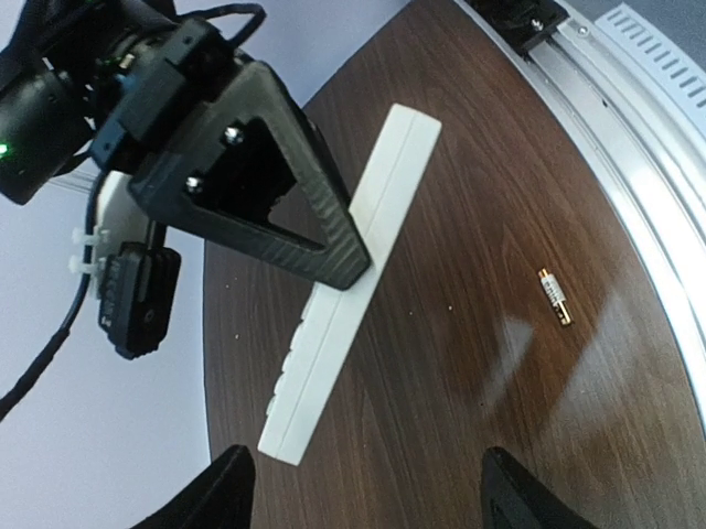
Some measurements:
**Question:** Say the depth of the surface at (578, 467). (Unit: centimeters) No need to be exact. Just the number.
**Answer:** 20

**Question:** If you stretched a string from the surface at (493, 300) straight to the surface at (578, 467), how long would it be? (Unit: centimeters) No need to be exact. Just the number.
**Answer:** 14

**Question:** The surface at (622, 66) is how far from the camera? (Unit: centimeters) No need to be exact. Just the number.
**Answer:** 22

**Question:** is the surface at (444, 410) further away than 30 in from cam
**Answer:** no

